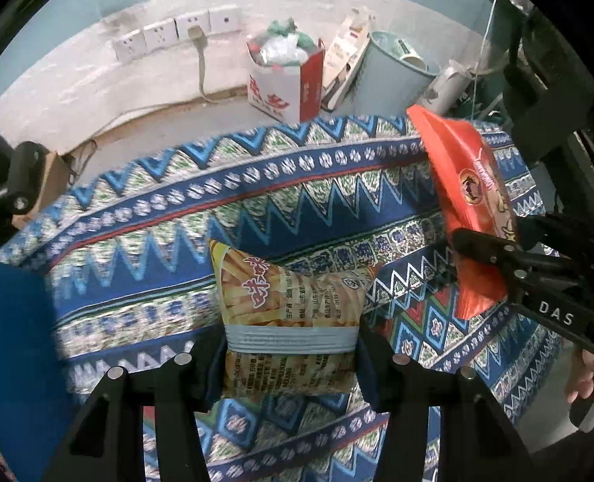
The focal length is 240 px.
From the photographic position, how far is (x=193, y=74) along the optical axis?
1.760 feet

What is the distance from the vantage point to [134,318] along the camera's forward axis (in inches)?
5.07

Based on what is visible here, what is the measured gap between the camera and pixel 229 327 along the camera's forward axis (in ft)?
0.27

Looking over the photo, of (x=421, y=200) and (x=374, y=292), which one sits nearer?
(x=374, y=292)

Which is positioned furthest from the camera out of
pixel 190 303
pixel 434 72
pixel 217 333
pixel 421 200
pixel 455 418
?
pixel 434 72

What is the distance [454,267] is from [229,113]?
0.72 meters

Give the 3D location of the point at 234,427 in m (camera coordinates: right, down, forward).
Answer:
(-0.042, 0.129, 0.125)

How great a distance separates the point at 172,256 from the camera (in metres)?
0.15

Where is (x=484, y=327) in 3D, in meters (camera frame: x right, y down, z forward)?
(0.203, 0.090, 0.187)

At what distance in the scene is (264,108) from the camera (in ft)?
2.07

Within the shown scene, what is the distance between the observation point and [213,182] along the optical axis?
6.41 inches

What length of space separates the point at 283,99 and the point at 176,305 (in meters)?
0.55

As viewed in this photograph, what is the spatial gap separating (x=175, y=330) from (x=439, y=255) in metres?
0.23

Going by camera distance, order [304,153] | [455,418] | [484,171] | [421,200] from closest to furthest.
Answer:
[455,418] → [484,171] → [304,153] → [421,200]

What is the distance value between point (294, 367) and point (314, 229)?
112mm

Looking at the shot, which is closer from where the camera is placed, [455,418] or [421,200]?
[455,418]

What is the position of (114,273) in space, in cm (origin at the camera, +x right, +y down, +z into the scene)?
(-12.9, 2.2, 13.3)

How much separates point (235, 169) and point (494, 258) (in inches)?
7.21

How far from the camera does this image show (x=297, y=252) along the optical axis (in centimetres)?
17.4

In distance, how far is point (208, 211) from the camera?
0.16 m

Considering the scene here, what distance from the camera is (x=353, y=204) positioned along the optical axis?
7.53 inches

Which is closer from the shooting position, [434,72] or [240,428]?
[240,428]

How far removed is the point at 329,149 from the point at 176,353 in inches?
7.49
